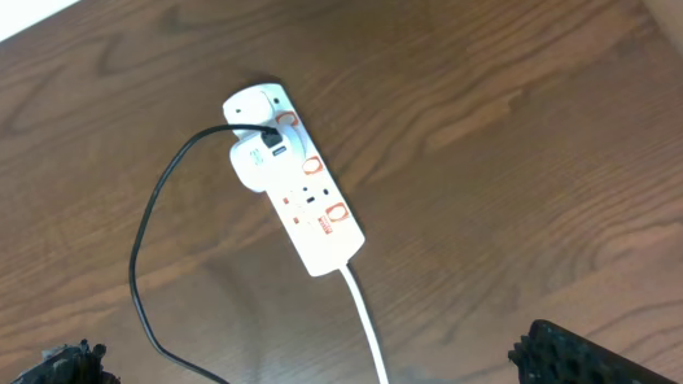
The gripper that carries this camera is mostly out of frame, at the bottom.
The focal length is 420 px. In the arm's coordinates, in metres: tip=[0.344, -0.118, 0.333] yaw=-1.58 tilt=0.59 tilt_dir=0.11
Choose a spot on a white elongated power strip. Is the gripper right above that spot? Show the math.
White elongated power strip: pixel (279, 165)
Spot straight below the gripper: (324, 303)
Offset right in the picture: about -0.040 m
Offset up in the picture: about 0.130 m
Picture right, in the arm's axes = (cos(yaw), sin(yaw)) = (cos(-1.58), sin(-1.58)) = (-0.009, -1.000)
Picture up, in the arm's axes = (-sin(yaw), cos(yaw)) = (1.000, -0.009)
Move = offset right * picture right + offset up * picture up = -0.040 * (-0.009, -1.000) + 0.130 * (1.000, -0.009) = (0.130, 0.039) m
Target = tip + move = (0.344, -0.118) + (0.130, 0.039) = (0.474, -0.079) m
Length of the move = sqrt(0.130^2 + 0.039^2) = 0.136 m
Lined up (within 0.02 m)? 0.136 >= 0.02, so no
